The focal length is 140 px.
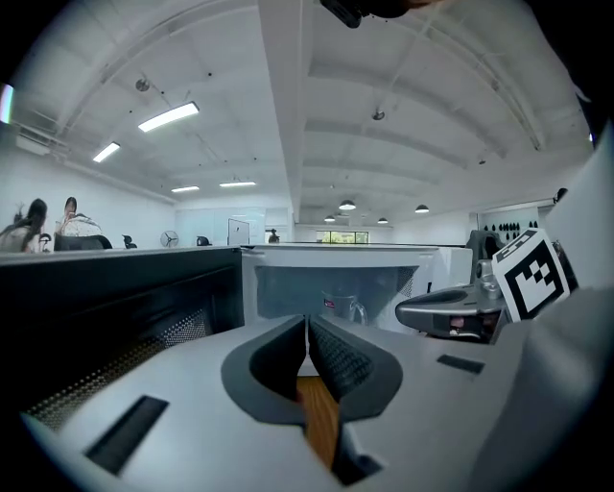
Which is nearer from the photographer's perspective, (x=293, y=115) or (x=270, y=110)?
(x=293, y=115)

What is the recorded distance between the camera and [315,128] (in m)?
3.11

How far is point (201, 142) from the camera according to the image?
3.18 m

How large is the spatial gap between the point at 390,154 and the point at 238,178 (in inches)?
233.11

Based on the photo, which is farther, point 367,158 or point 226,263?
point 367,158

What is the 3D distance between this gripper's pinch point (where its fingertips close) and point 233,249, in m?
0.13

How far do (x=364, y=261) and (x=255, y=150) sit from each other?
16.858ft

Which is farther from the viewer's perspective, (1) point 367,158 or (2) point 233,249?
(1) point 367,158

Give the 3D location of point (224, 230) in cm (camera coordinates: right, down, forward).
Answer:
(-362.6, -62.7, 591.5)

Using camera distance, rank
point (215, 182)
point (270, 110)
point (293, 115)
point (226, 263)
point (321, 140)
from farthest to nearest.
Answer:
point (215, 182), point (321, 140), point (270, 110), point (293, 115), point (226, 263)

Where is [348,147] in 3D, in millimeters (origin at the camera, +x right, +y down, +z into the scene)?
(1240, -2870, 3745)

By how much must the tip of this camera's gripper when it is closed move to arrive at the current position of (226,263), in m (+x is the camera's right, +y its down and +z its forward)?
(-0.105, -0.030, 0.052)

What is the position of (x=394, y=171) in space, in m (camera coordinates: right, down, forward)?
(3.341, -2.768, 4.684)

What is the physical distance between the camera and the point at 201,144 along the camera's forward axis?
3267 mm

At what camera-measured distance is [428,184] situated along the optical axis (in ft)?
16.44

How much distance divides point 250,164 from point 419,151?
5.76 m

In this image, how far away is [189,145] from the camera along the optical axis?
3140 mm

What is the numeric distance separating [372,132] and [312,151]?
184.2 centimetres

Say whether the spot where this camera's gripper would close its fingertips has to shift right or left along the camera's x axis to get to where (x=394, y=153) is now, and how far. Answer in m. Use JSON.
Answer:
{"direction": "right", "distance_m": 2.764}

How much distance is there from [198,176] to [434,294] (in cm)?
740.8

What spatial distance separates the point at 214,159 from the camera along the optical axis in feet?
13.72

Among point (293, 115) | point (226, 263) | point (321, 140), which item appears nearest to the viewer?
point (226, 263)

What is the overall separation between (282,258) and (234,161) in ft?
19.10

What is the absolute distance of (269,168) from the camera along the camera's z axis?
516.3 centimetres

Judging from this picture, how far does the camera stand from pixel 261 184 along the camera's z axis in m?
6.11

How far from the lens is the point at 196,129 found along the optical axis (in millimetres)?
2590
